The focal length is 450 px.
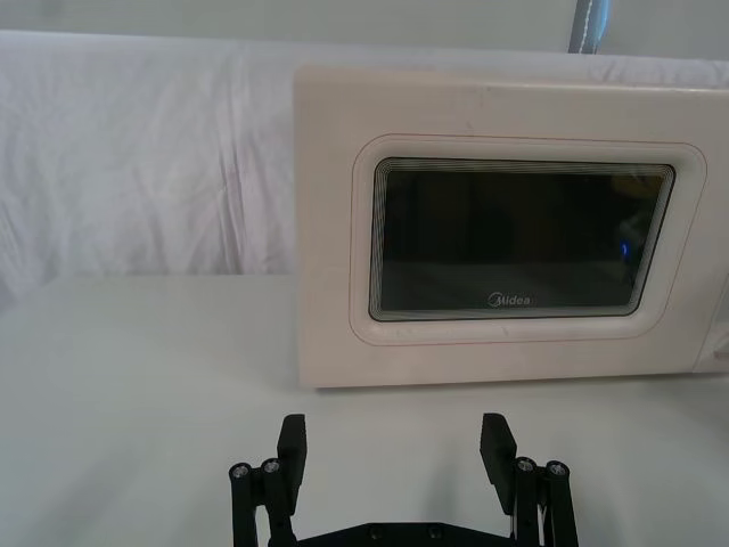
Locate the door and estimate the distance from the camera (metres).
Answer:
[513,348], 0.372 metres

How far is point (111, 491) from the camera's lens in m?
0.294

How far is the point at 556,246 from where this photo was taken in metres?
0.346

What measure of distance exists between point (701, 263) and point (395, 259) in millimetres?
251

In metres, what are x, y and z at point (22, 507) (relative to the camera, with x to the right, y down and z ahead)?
(-0.217, 0.146, 0.282)

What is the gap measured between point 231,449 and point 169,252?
416 millimetres

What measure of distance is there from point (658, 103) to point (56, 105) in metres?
0.671

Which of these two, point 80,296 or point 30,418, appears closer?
point 30,418

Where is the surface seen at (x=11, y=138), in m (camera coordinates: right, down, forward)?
(-0.465, -0.178, 0.585)

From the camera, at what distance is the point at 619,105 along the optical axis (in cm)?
30.2

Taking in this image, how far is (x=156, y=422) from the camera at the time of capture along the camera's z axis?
35.4 centimetres

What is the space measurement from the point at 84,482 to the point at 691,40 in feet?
3.848

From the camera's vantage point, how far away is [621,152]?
31.6cm

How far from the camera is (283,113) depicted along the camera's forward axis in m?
0.616

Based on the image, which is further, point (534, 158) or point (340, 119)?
point (534, 158)

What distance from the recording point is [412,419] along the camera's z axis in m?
0.360

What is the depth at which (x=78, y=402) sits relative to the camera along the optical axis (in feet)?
1.221

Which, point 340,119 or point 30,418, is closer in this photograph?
point 340,119
